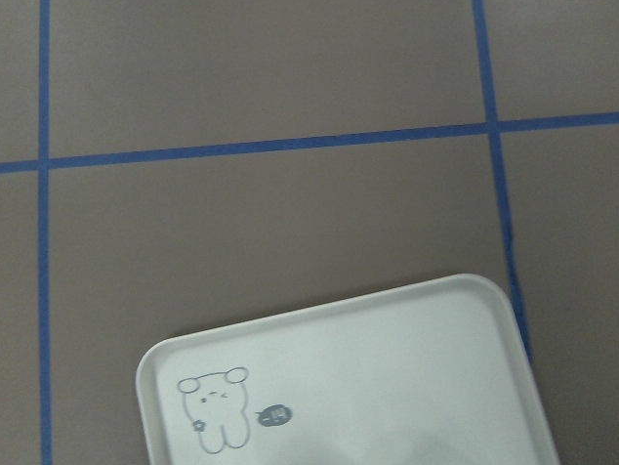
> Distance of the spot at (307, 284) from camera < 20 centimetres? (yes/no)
No
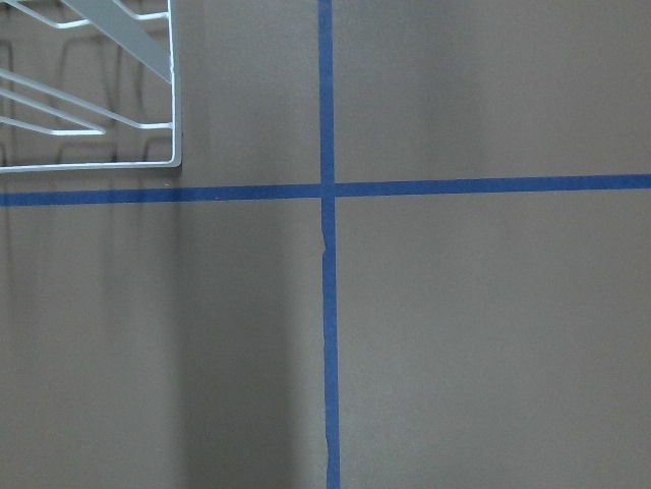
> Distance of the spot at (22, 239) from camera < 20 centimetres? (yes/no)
No
